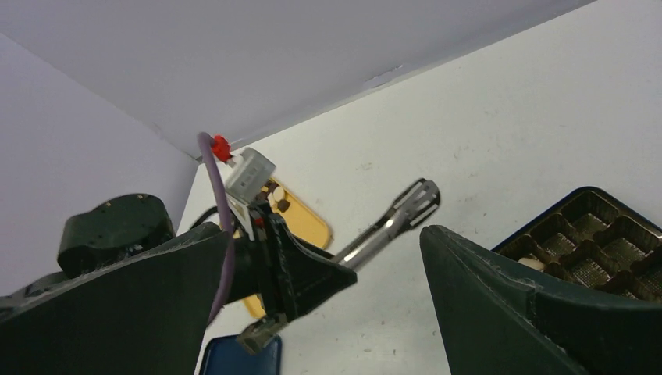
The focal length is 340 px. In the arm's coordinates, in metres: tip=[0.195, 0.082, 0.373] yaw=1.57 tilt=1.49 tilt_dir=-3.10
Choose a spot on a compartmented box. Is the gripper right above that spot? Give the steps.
Compartmented box: pixel (594, 241)
Spot straight below the gripper: (491, 350)
Error right in the image ≈ 0.143 m
Error up in the image ≈ 0.095 m
Image right, in the arm's axes = (cos(yaw), sin(yaw)) = (cos(1.57), sin(1.57)) = (0.001, 1.000)
Image up, in the arm's axes = (-sin(yaw), cos(yaw)) = (-1.000, 0.001)
Move = error right * image right + error up * image up = 0.143 * (0.001, 1.000) + 0.095 * (-1.000, 0.001) = (-0.095, 0.143) m
New position = tip + move = (0.195, 0.082) + (-0.095, 0.143) = (0.100, 0.225) m
Length of the move = sqrt((-0.095)^2 + 0.143^2) = 0.172 m
Lined up (within 0.02 m)? 0.172 >= 0.02, so no
